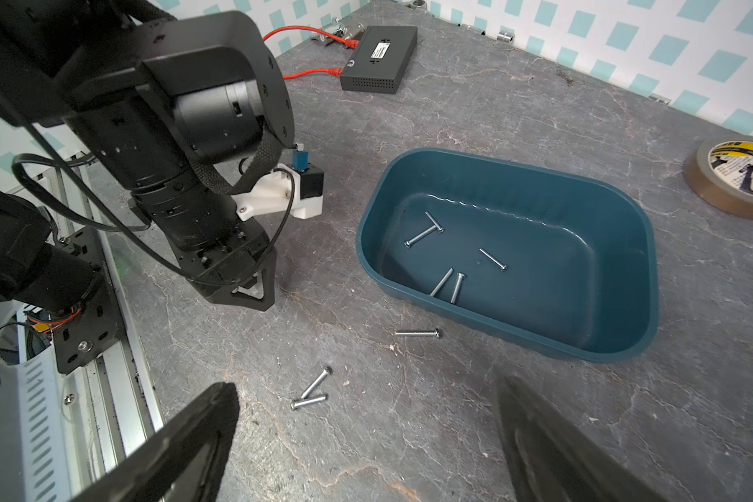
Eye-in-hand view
| the teal storage box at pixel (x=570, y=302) distance along gripper axis | 16.8 centimeters. |
| lateral move to align with the teal storage box | 20.5 centimeters to the right. |
